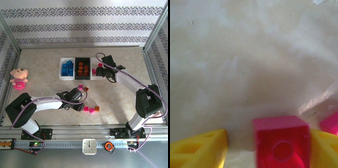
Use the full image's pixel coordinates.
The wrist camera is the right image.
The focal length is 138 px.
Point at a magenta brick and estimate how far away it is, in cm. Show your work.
Position in the image: (281, 140)
Edge pixels: (255, 144), (309, 141)
Size in pixels = √((309 − 255)² + (144 − 141)²) = 54 px
Real size ≈ 3.3 cm
Depth = focal length × real size ÷ size in pixels = 138 × 3.3 ÷ 54 = 8.4 cm
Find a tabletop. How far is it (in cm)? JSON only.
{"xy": [243, 63], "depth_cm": 9.4}
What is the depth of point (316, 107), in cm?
10.5
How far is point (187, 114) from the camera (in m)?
0.089
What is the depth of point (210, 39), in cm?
8.9
